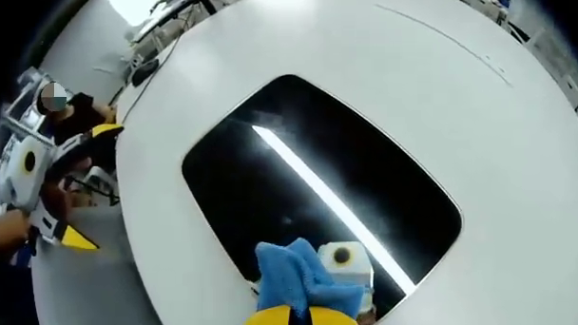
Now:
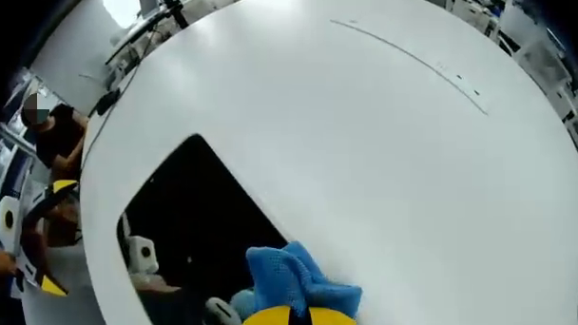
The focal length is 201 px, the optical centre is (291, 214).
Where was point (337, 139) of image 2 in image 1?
[418, 87]
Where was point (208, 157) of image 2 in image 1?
[309, 89]
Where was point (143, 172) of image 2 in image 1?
[217, 110]
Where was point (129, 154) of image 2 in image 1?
[192, 101]
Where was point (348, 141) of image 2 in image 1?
[426, 89]
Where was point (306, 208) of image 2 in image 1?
[411, 130]
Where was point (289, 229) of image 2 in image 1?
[402, 145]
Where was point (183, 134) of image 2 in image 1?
[268, 76]
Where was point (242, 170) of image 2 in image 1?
[347, 100]
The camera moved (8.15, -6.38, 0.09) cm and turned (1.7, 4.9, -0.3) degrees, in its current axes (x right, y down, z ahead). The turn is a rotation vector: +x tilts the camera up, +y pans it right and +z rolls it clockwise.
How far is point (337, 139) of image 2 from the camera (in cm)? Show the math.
Match in image 1: (418, 87)
Lens distortion: too large to triangulate
Depth by eye ≈ 16.1 cm
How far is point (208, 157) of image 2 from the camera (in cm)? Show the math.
Match in image 1: (309, 89)
Lens distortion: too large to triangulate
Depth by eye ≈ 17.2 cm
